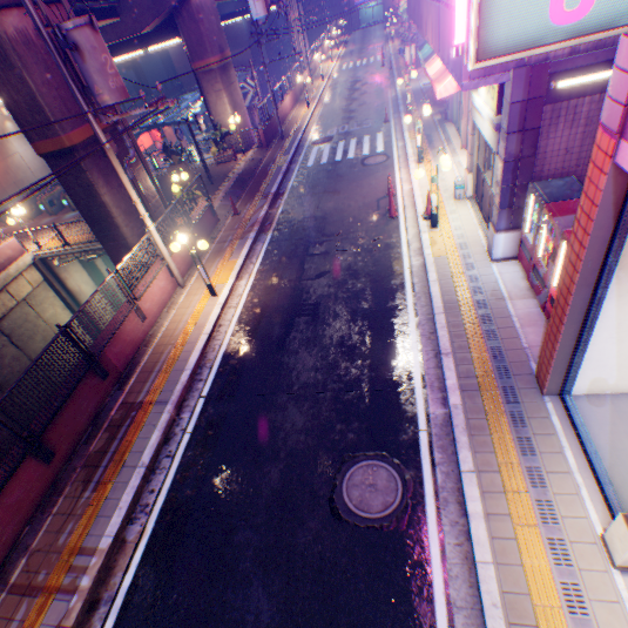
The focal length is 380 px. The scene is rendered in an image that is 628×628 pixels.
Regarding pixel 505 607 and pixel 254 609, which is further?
pixel 254 609

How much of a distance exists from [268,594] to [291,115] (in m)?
31.6

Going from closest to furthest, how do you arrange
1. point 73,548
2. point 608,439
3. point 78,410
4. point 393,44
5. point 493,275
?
1. point 608,439
2. point 73,548
3. point 78,410
4. point 493,275
5. point 393,44

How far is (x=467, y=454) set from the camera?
645 centimetres

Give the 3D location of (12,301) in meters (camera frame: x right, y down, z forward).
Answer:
(-14.58, -0.58, 17.87)

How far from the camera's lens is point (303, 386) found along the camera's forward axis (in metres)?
8.76

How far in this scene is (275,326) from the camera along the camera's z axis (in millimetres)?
10730

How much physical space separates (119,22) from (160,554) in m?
25.6

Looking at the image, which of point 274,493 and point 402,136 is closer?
point 274,493

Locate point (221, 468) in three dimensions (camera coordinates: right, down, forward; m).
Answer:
(-1.91, 3.21, 7.51)

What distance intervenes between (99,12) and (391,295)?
20883 mm

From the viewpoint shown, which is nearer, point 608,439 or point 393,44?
point 608,439

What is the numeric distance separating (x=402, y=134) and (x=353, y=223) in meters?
9.74

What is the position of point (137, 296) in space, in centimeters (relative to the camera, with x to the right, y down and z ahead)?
(-536, -50, 1136)

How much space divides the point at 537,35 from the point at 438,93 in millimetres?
13501

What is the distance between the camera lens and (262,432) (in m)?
7.99

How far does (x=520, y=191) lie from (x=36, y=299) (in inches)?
855

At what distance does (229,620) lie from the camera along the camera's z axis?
5428 millimetres

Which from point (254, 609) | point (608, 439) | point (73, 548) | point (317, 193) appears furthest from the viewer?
point (317, 193)

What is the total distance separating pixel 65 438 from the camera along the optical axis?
822 centimetres

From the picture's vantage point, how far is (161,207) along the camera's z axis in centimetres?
1535

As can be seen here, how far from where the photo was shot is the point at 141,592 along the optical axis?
5.99m

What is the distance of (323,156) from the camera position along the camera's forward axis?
21441 mm
